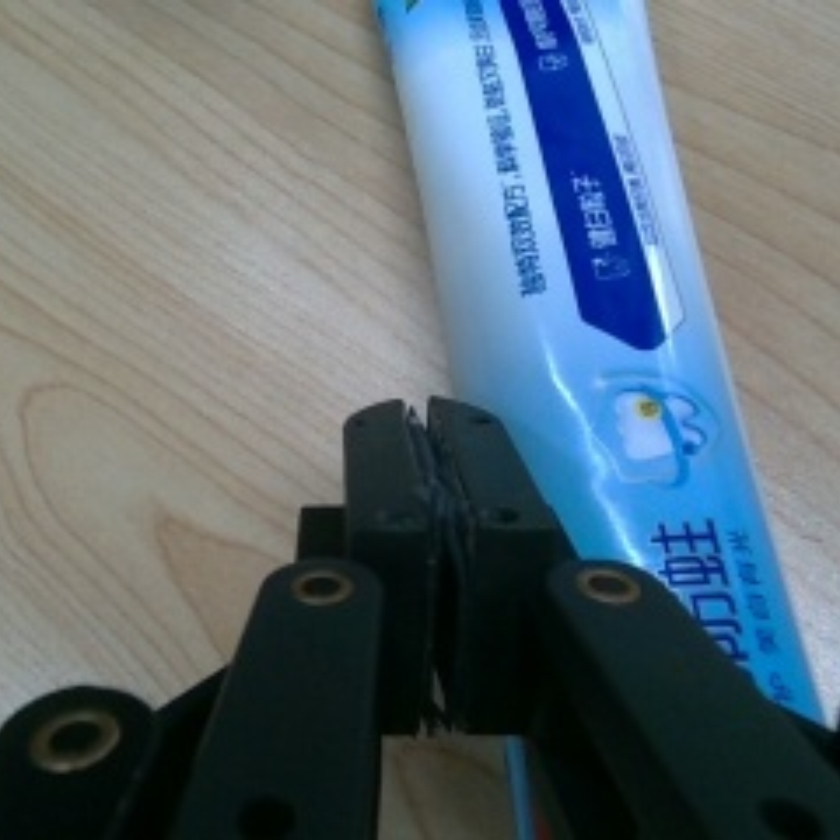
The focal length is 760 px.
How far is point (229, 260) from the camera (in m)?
0.159
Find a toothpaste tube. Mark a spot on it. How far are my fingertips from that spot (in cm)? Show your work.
Where the fingertips would meet: at (412, 463), depth: about 11.2 cm
Toothpaste tube: at (582, 327), depth: about 11.0 cm
Ahead = object depth - fingertip depth = 11.0 - 11.2 = -0.2 cm
Right of the fingertips: about 2.4 cm
Down from the fingertips: about -2.0 cm
Distance = sqrt(ahead^2 + right^2 + down^2) = sqrt((-0.2)^2 + 2.4^2 + (-2.0)^2) = 3.1 cm
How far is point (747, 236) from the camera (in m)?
0.139
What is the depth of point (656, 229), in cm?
11.4
